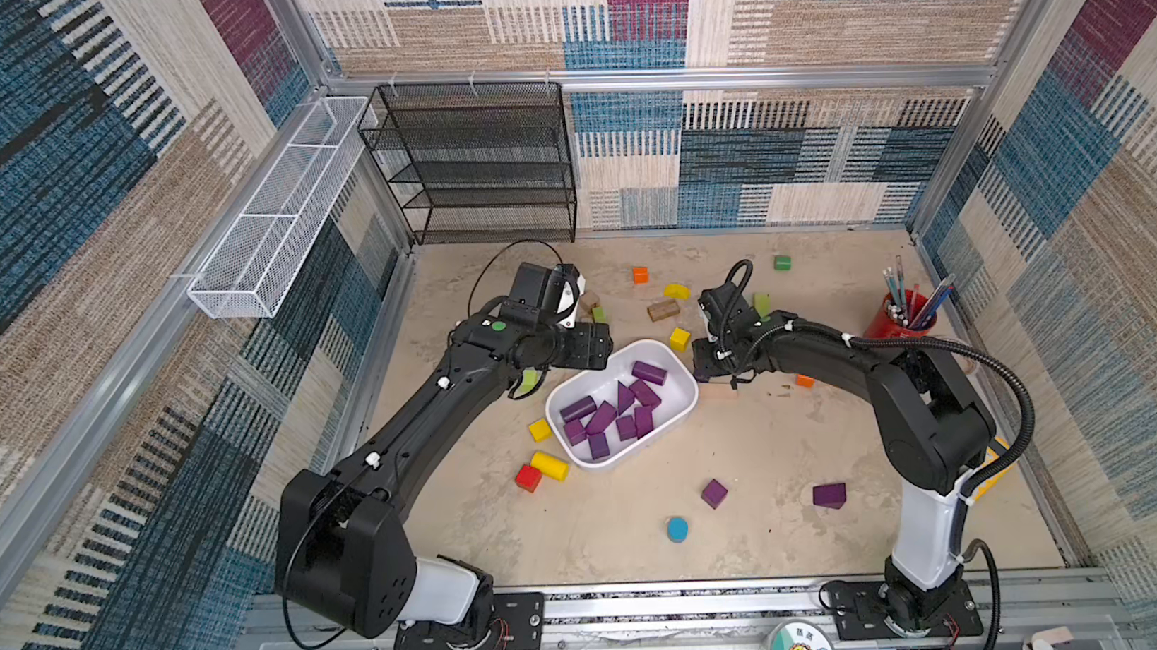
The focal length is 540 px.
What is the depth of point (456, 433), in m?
0.518
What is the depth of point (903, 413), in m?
0.511
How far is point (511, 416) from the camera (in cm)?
95.6
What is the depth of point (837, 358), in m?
0.600
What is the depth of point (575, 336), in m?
0.748
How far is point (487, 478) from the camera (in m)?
0.886
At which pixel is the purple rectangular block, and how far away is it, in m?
(604, 414), 0.935 m
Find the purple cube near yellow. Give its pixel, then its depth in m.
(626, 425), 0.917 m
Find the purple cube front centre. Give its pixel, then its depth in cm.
(714, 492), 84.6 cm
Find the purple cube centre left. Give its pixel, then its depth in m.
(575, 432), 0.905 m
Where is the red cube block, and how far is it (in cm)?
(527, 477), 86.9 cm
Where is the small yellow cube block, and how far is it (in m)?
(539, 431), 0.911 m
